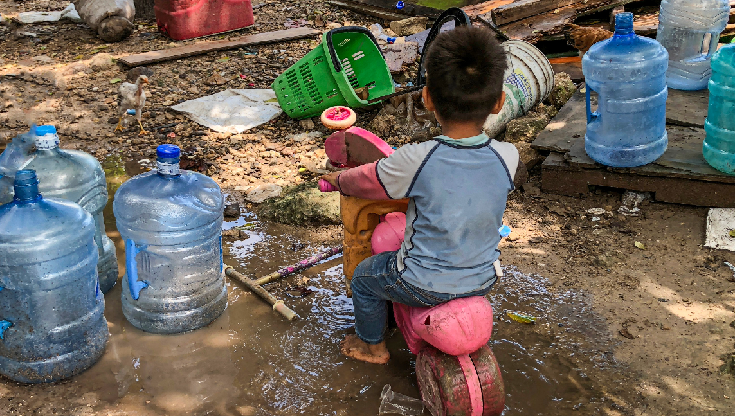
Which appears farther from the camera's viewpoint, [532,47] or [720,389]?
[532,47]

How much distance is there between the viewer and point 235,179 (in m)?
4.82

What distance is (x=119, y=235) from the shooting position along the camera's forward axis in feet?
13.1

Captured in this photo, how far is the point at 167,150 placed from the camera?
281 centimetres

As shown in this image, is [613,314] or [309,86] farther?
[309,86]

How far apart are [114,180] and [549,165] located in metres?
3.48

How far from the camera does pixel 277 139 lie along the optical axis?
555 centimetres

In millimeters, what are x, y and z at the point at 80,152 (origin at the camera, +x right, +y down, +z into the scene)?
(-1639, -316, 3322)

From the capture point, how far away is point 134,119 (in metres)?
5.83

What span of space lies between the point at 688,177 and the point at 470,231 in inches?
97.0

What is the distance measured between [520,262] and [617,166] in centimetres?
113

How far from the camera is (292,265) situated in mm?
3589

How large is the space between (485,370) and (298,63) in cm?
407

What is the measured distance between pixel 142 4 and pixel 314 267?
7037mm

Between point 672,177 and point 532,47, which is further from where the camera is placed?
point 532,47

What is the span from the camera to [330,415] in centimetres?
255

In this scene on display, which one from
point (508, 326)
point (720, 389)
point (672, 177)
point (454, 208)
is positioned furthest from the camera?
point (672, 177)

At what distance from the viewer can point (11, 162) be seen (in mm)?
3081

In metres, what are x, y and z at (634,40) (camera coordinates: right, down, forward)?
(1.89, -1.18, 4.10)

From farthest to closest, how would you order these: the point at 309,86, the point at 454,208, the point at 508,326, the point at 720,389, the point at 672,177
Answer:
the point at 309,86
the point at 672,177
the point at 508,326
the point at 720,389
the point at 454,208

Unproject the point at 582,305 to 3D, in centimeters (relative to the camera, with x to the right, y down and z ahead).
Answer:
(121, 55, 324)

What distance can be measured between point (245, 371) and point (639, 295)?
221 cm

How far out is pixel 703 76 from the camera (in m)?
5.12
